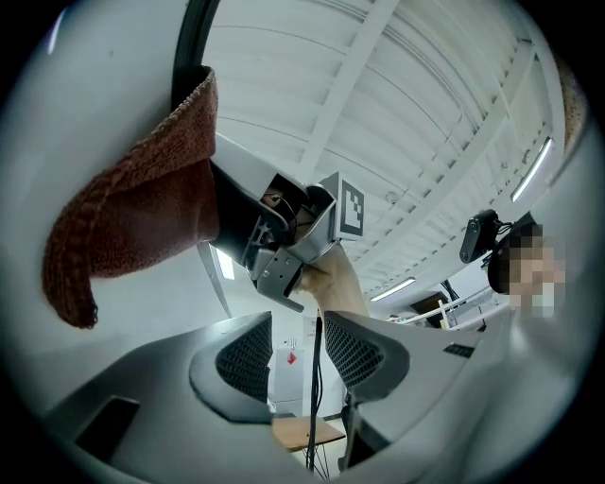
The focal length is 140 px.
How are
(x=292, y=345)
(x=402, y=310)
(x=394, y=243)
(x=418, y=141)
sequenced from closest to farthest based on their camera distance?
(x=418, y=141) → (x=394, y=243) → (x=292, y=345) → (x=402, y=310)

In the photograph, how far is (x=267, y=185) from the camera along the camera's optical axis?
112 millimetres

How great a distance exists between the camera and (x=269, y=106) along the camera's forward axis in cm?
81.6

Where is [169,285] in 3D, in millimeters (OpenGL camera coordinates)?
(-2401, -886, -2048)

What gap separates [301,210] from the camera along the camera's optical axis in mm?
138

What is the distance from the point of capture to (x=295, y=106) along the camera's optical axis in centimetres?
82.0

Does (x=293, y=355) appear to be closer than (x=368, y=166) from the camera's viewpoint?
No

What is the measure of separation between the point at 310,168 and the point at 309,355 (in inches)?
118.68

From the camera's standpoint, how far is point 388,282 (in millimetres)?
3214

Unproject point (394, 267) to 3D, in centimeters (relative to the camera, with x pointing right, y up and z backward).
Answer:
(198.5, -61.2, -260.5)

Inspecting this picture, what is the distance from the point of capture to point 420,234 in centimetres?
183.4

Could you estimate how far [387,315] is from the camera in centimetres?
357.4

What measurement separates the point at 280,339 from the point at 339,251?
2.945 metres

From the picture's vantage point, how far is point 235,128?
92.8 cm

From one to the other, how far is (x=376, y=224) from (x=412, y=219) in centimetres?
46.5

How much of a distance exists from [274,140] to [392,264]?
2859 mm

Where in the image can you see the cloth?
[132,218]

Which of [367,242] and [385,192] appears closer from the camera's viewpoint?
[385,192]
